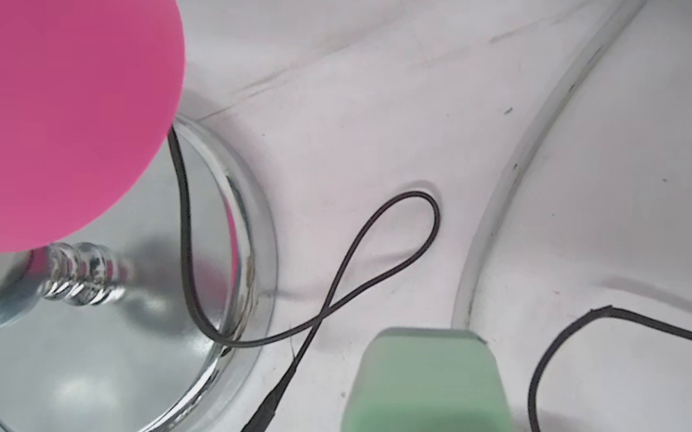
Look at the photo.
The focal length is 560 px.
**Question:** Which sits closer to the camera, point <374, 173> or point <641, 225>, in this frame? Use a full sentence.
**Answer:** Of point <374, 173> and point <641, 225>, the camera is closer to point <641, 225>.

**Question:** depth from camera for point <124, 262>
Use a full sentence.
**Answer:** Measured from the camera, point <124, 262> is 25.7cm away.

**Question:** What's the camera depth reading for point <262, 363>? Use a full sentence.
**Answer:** The depth of point <262, 363> is 24.7cm.

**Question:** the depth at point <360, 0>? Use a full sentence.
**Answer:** The estimated depth of point <360, 0> from the camera is 26.2cm.

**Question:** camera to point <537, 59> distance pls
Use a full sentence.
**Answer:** The z-distance from the camera to point <537, 59> is 22.6cm.

